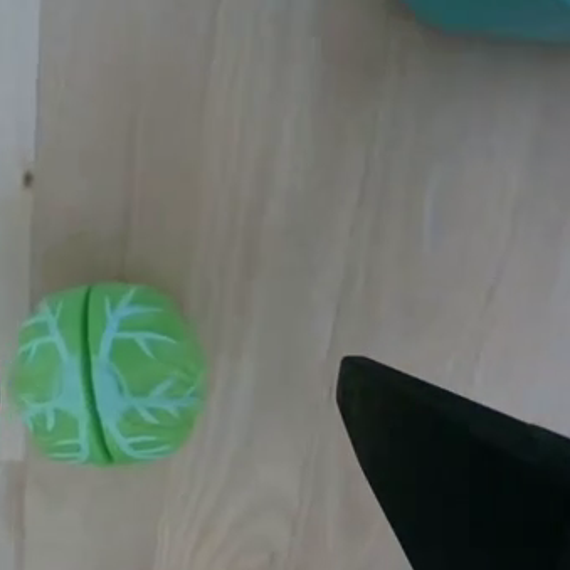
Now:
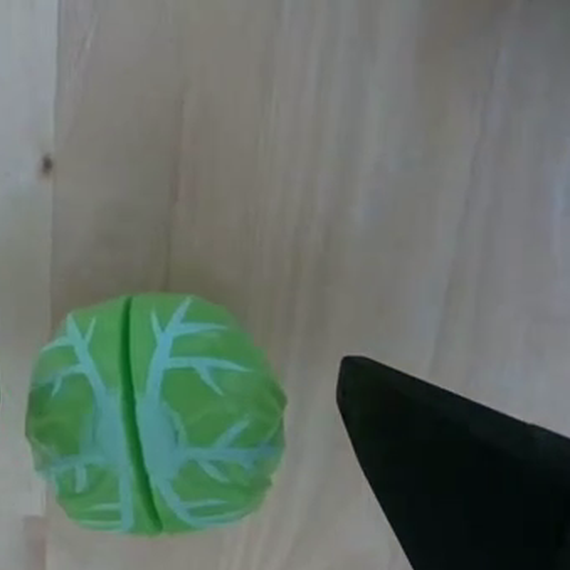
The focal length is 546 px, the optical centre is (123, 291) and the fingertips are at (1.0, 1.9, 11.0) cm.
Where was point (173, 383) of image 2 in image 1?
[118, 350]
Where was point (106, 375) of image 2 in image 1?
[70, 344]
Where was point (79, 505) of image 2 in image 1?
[48, 441]
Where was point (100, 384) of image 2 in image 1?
[64, 350]
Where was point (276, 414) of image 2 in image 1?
[195, 374]
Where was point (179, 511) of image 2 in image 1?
[123, 446]
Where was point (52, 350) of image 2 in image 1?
[30, 325]
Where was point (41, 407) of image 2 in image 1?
[20, 367]
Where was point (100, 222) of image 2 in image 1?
[70, 223]
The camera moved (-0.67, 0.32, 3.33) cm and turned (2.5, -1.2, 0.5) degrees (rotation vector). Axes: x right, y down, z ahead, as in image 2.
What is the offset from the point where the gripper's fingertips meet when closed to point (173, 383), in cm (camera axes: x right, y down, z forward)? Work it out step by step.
Match in image 1: (118, 350)
Lens distortion: small
With the camera's turn undone = (118, 350) rotated by (-2.5, 1.2, -0.5) degrees = (130, 374)
Disparity in x = 130 − 173 = -43 px
Pixels from centre = 130 − 123 = 7 px
Depth = (focal length × move right − pixels from centre × move ahead) ÷ disparity = (546 × (-0.67) − 7 × 3.33) ÷ (-43) = (-365.82 − 23.31) ÷ (-43) = -389.13 ÷ (-43) = 9.0 cm
Right of the camera = (x − centre x) × depth ÷ focal length = (173 − 123) × 9.0 ÷ 546 = 0.8 cm
Down from the camera = (y − centre y) × depth ÷ focal length = (383 − 291) × 9.0 ÷ 546 = 1.5 cm
Offset = (right, down, depth) − fingertips = (0.8, 1.5, 9.0) − (1.0, 1.9, 11.0) = (-0.2, -0.4, -2.0) cm
Would closing now pinch that exact spot? yes
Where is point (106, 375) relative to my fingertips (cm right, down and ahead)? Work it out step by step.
Match in image 1: (70, 344)
Lens distortion: small
With the camera's turn undone = (70, 344) rotated by (-2.5, 1.2, -0.5) degrees = (82, 368)
Disparity in x = 82 − 106 = -24 px
Pixels from centre = 82 − 123 = -41 px
Depth = (focal length × move right − pixels from centre × move ahead) ÷ disparity = (546 × (-0.67) − (-41) × 3.33) ÷ (-24) = (-365.82 − (-136.53)) ÷ (-24) = -229.29 ÷ (-24) = 9.6 cm
Right of the camera = (x − centre x) × depth ÷ focal length = (106 − 123) × 9.6 ÷ 546 = -0.3 cm
Down from the camera = (y − centre y) × depth ÷ focal length = (375 − 291) × 9.6 ÷ 546 = 1.5 cm
Offset = (right, down, depth) − fingertips = (-0.3, 1.5, 9.6) − (1.0, 1.9, 11.0) = (-1.3, -0.4, -1.4) cm
Would closing now pinch that exact spot? yes
